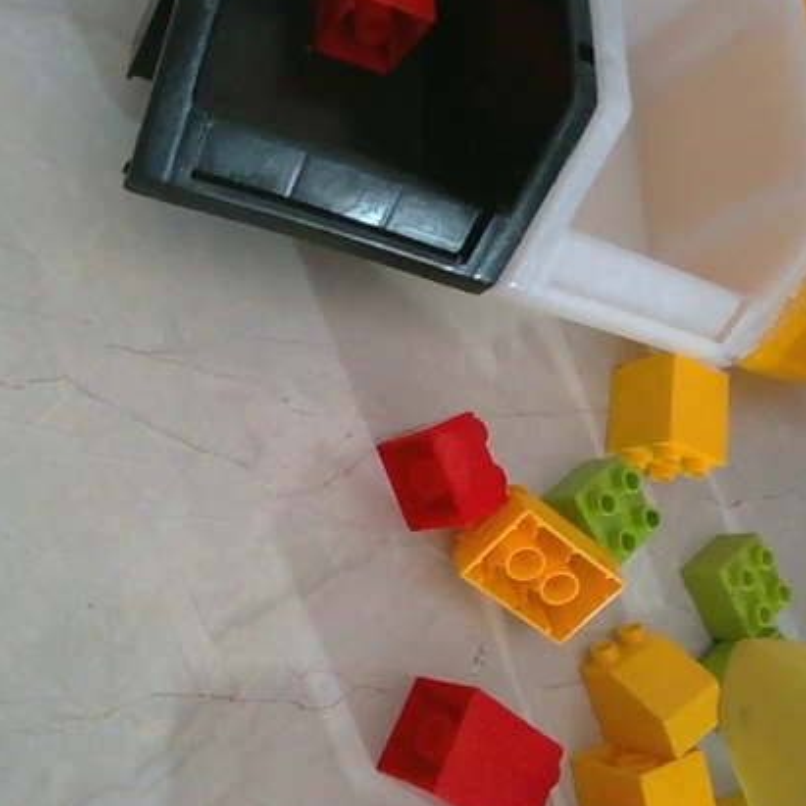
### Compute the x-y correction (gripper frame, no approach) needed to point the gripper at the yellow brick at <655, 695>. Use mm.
112 millimeters to the right, 136 millimeters down

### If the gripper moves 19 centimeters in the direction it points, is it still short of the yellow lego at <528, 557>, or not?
Nope

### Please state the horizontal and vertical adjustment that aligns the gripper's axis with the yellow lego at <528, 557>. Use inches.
2.6 inches to the right, 3.4 inches down

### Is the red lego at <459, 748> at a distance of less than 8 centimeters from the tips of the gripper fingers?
Nope

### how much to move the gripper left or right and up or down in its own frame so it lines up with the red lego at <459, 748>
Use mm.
37 millimeters to the right, 112 millimeters down

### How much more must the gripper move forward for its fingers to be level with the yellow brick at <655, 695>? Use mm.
122 millimeters

